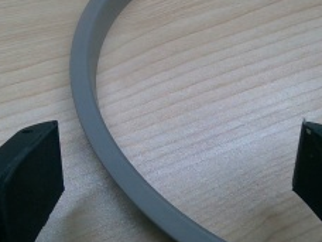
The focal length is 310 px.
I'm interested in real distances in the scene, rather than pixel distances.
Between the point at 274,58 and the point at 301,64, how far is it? around 13 millimetres
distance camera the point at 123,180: around 89 millimetres
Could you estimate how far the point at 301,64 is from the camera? around 149 millimetres
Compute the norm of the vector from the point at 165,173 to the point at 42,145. around 51 millimetres
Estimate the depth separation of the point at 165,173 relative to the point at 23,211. around 47 millimetres
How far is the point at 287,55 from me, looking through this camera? around 152 millimetres
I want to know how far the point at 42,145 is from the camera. around 80 millimetres
